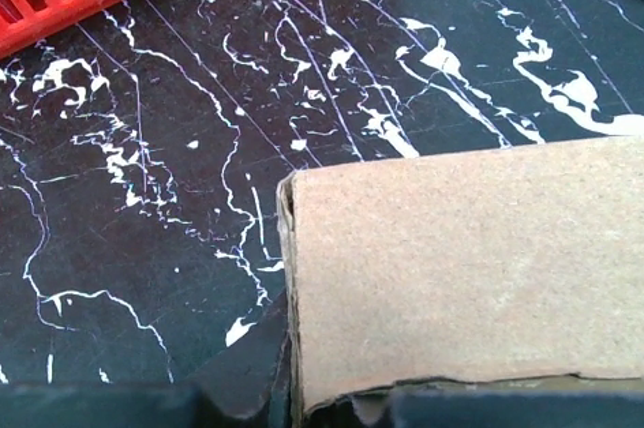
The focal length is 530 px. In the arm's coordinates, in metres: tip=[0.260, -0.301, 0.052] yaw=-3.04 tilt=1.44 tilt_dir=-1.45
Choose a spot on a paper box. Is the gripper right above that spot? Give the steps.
Paper box: at (590, 263)
Where the gripper would land: (314, 300)
Offset right in the image ≈ 0.052 m
Offset up in the image ≈ -0.022 m, after correcting for the viewing angle (in raw pixels, the point is above the landing spot)
Image right, in the arm's axes = (cos(yaw), sin(yaw)) = (cos(-3.04), sin(-3.04)) = (-0.995, -0.101)
Image up, in the arm's axes = (-sin(yaw), cos(yaw)) = (0.101, -0.995)
Move = offset right · image right + offset up · image up = 0.052 · (-0.995, -0.101) + (-0.022) · (0.101, -0.995) = (-0.054, 0.017) m
Goal = tip + move = (0.260, -0.301) + (-0.054, 0.017) = (0.206, -0.284) m
Distance to move = √((-0.054)² + 0.017²) = 0.057 m
Lined up (within 0.02 m)? 0.057 ≥ 0.02, so no
